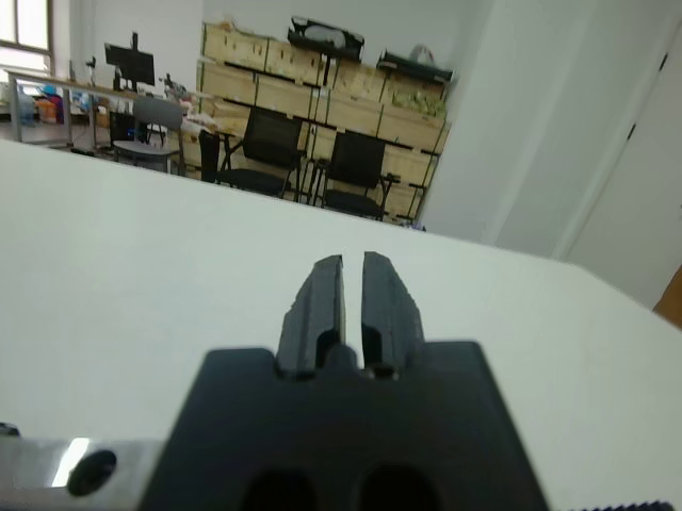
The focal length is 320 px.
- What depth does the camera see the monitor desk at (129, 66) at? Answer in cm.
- about 274.1cm
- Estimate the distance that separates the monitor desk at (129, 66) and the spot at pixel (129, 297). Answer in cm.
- about 360.1cm
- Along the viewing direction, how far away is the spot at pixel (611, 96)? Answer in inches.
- about 78.3in
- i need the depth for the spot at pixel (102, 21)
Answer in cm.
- about 310.1cm
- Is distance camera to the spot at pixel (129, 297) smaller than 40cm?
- yes
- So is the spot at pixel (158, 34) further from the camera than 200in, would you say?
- no
